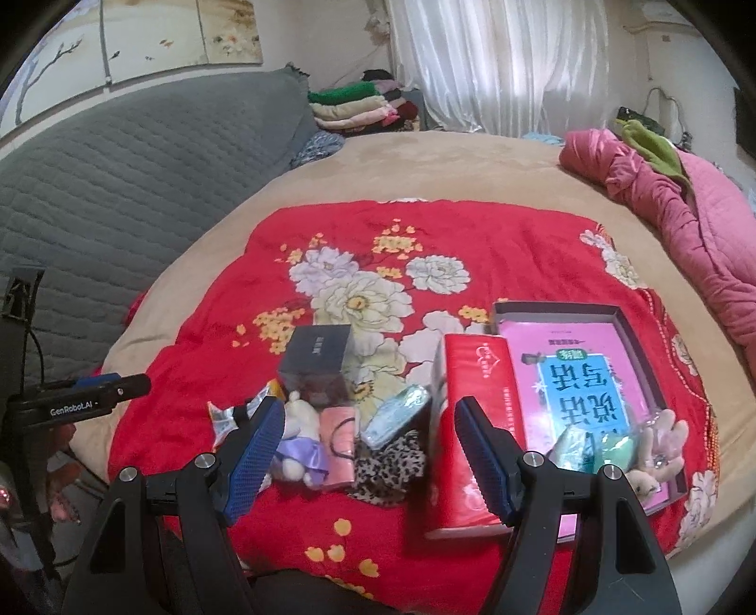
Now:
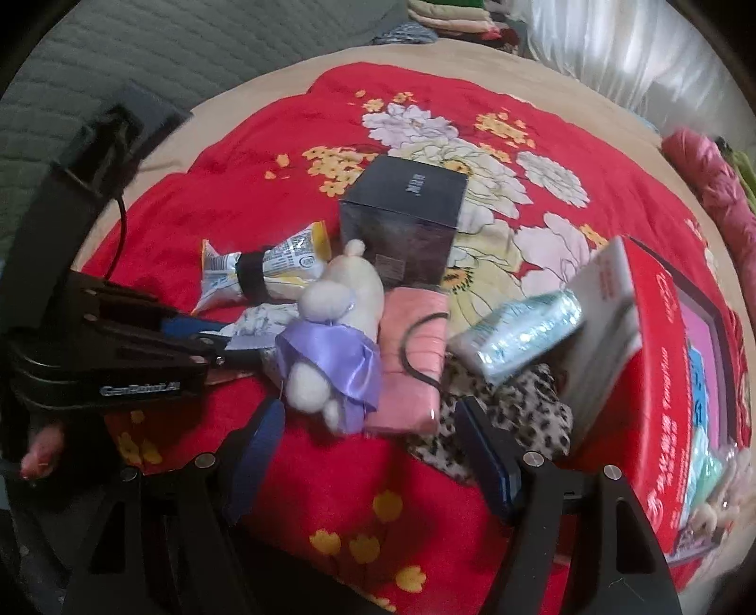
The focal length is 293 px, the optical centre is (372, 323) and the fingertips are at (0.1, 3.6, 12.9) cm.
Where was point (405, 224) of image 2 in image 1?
[315, 375]
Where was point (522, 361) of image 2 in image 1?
[390, 434]
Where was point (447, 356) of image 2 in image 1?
[356, 441]
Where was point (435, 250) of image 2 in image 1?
[337, 383]
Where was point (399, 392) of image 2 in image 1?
[335, 464]
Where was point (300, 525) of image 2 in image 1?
[299, 547]
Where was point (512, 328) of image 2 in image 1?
[381, 417]
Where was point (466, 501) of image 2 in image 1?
[388, 517]
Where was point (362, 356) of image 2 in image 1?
[313, 449]
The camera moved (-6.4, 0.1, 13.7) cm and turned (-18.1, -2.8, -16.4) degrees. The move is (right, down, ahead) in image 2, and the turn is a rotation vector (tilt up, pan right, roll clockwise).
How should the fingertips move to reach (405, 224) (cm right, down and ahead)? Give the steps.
Same point in image 1: (315, 375)
Lens distortion: too large to triangulate
Depth by eye: about 16.3 cm
Right of the camera: about 1.9 cm
Down from the camera: about -5.8 cm
Offset = (right, down, depth) - fingertips = (1.9, -5.8, 16.3) - (0.1, 3.6, 12.9) = (1.8, -9.4, 3.4) cm
Is that point where the fingertips would close? no
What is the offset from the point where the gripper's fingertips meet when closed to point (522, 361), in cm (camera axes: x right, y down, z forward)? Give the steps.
Same point in image 1: (390, 434)
Lens distortion: too large to triangulate
Depth by eye: about 13.3 cm
Right of the camera: about 7.6 cm
Down from the camera: about 1.9 cm
Offset = (right, down, depth) - fingertips = (7.6, 1.9, 13.3) - (0.1, 3.6, 12.9) = (7.5, -1.7, 0.4) cm
Is that point where the fingertips would close? no
